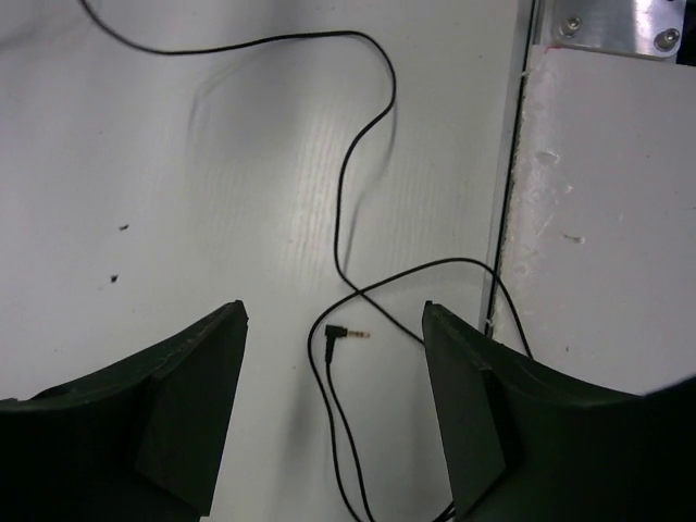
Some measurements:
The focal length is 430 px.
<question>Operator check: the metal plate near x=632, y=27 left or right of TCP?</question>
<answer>Looks like right.</answer>
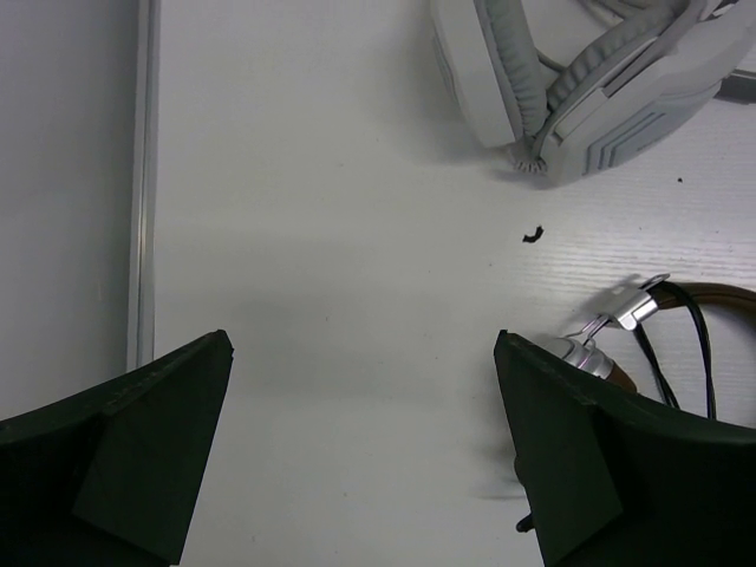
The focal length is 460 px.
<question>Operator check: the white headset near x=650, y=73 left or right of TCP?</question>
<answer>Looks like right.</answer>
